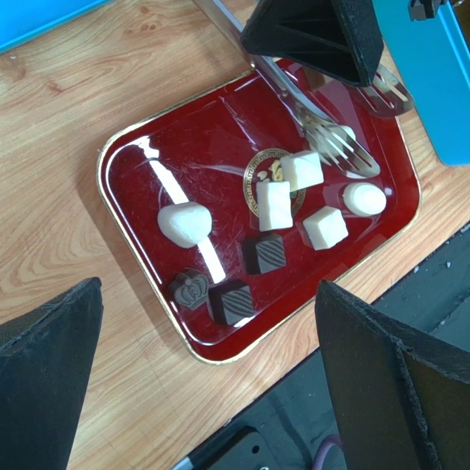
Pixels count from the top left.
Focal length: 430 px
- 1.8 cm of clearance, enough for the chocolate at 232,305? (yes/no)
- No.
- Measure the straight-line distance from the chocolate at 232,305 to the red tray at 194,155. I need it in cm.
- 10.5 cm.
